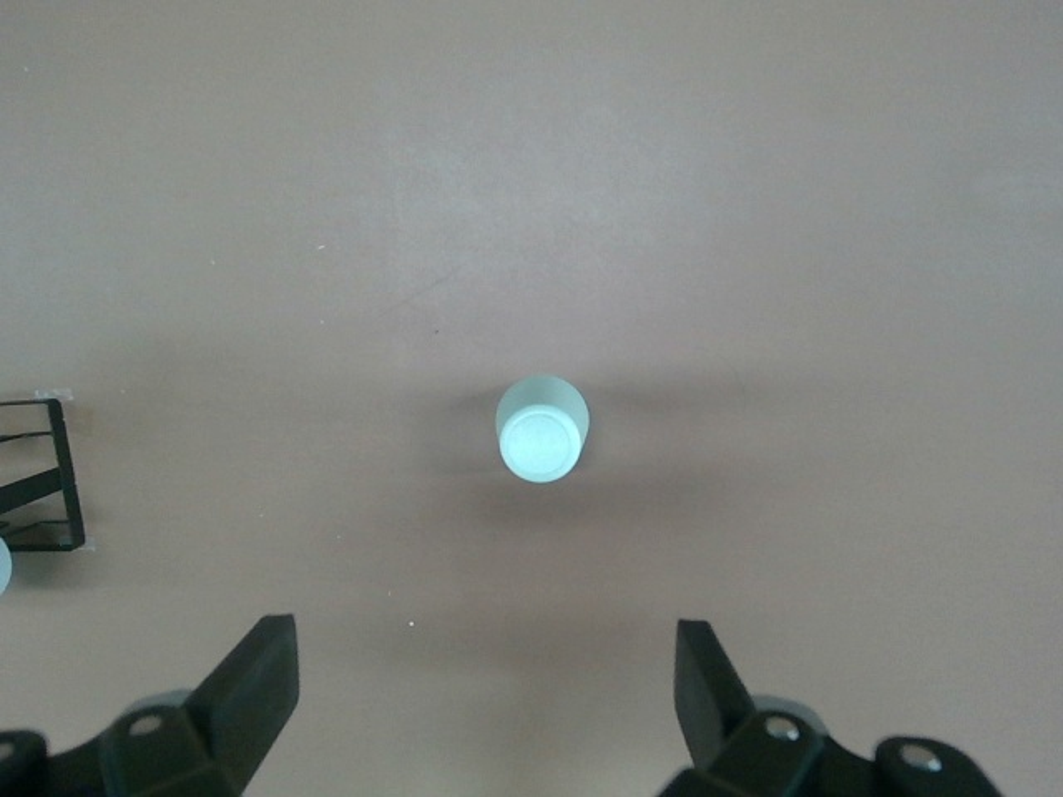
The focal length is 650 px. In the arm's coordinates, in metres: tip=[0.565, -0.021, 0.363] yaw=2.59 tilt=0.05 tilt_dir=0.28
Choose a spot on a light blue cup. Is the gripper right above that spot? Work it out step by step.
Light blue cup: pixel (543, 415)
Going straight down, the gripper lands at: (528, 429)
Error right in the picture ≈ 0.011 m
Error up in the picture ≈ 0.008 m
Picture right, in the arm's axes = (cos(yaw), sin(yaw)) = (cos(2.59), sin(2.59)) = (-0.852, 0.524)
Picture up, in the arm's axes = (-sin(yaw), cos(yaw)) = (-0.524, -0.852)
Move = error right × picture right + error up × picture up = 0.011 × (-0.852, 0.524) + 0.008 × (-0.524, -0.852) = (-0.014, -0.001) m
New position = tip + move = (0.565, -0.021) + (-0.014, -0.001) = (0.551, -0.022) m
Length of the move = √((-0.014)² + (-0.001)²) = 0.014 m
Lined up (within 0.02 m)? 0.014 < 0.02, so yes
